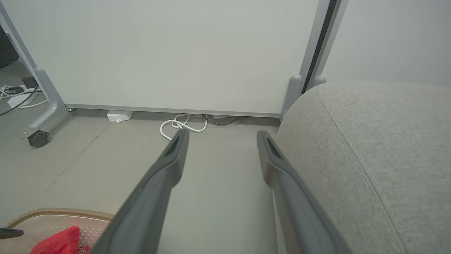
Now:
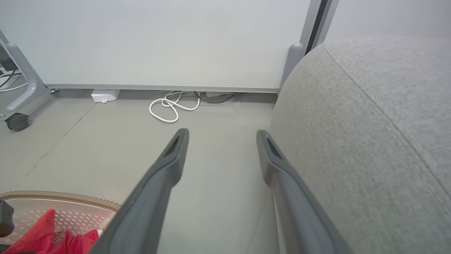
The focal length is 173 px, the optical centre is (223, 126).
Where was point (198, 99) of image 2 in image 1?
[205, 121]
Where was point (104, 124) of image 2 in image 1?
[118, 143]
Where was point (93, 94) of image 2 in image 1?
[108, 114]
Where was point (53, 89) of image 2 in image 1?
[71, 108]
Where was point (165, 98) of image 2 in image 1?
[174, 119]
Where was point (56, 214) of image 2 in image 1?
[80, 230]
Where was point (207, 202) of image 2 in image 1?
[213, 221]
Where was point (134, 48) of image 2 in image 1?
[150, 76]
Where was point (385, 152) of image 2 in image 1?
[356, 191]
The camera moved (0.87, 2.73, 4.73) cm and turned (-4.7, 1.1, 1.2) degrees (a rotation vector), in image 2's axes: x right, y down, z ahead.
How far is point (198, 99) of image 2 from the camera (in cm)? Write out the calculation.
In image 1: (205, 121)
Lens distortion: small
Corrected for the turn = (205, 121) rotated by (4.7, -1.1, -1.2) degrees = (201, 107)
Disparity in y = 107 - 99 = 8 px, too small to triangulate
Estimated depth ≈ 70.6 cm
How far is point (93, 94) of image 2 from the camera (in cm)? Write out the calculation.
In image 1: (108, 114)
Lens distortion: small
Corrected for the turn = (108, 114) rotated by (4.7, -1.1, -1.2) degrees = (102, 102)
Disparity in x = 102 - 93 = 9 px, too small to triangulate
Estimated depth ≈ 68.9 cm
